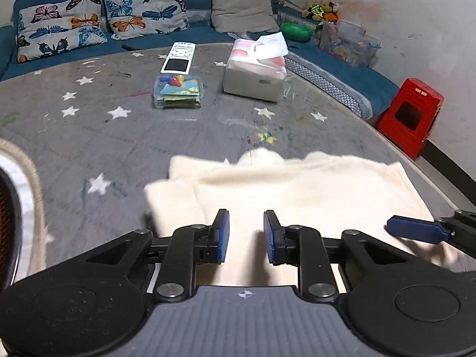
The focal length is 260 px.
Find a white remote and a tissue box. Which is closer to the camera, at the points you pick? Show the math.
White remote: pixel (179, 58), depth ≈ 42.6 cm
Tissue box: pixel (251, 76), depth ≈ 36.1 cm
Depths: 36.1 < 42.6
Closer: tissue box
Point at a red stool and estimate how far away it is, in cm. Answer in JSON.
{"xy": [408, 120], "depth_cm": 146.1}
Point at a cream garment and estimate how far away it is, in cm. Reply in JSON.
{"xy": [327, 193], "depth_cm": 22.5}
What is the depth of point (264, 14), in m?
2.09
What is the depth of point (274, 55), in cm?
35.6
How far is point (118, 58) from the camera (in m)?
0.42
